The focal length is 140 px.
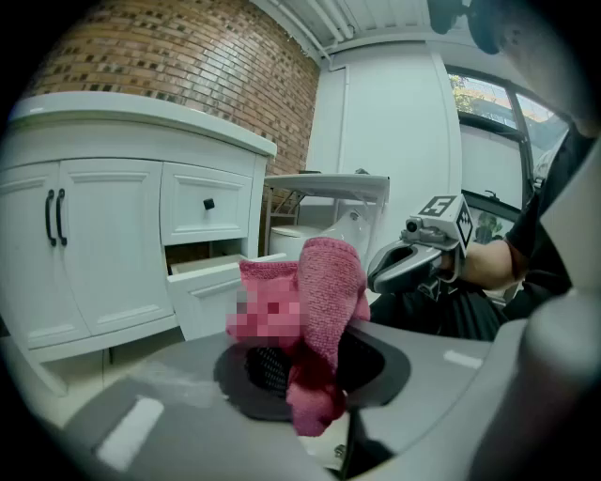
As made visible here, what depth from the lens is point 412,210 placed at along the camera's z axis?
0.910 m

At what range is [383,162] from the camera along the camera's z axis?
3.276 feet

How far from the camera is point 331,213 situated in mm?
1274

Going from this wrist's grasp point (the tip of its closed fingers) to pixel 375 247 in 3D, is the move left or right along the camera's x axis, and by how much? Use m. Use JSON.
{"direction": "right", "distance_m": 0.353}

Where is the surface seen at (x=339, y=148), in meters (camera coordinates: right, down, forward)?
(0.352, -0.909, 1.191)

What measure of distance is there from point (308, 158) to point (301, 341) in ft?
5.400

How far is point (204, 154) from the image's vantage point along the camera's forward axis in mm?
326

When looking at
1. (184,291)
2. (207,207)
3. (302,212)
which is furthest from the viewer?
(302,212)

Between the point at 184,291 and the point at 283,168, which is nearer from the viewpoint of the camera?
the point at 184,291

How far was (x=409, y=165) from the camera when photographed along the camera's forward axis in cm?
88.9

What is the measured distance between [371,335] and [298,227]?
88.2 centimetres

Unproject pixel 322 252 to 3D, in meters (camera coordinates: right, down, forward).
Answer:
(0.011, 0.005, 0.080)

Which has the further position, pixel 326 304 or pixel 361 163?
pixel 361 163

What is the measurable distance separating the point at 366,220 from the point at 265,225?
2.416 feet

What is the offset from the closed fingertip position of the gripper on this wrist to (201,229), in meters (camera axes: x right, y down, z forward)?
(-0.319, -0.096, 0.271)

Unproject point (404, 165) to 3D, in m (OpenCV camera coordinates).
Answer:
(0.815, -0.626, 0.913)

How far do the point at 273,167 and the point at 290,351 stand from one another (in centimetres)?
126.9

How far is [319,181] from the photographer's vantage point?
708mm

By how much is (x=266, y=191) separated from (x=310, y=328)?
1.179 m

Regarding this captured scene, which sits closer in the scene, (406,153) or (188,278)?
(188,278)

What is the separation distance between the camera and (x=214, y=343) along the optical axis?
0.060 meters

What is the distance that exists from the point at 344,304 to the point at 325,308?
0.45 inches

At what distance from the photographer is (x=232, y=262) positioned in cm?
50.9

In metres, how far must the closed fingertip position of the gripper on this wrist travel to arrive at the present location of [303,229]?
0.785

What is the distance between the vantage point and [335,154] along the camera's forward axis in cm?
122.4

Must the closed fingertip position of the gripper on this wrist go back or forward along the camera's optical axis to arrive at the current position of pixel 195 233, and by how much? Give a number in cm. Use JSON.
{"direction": "forward", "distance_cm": 25.7}

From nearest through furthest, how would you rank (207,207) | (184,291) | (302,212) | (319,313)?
1. (319,313)
2. (184,291)
3. (207,207)
4. (302,212)
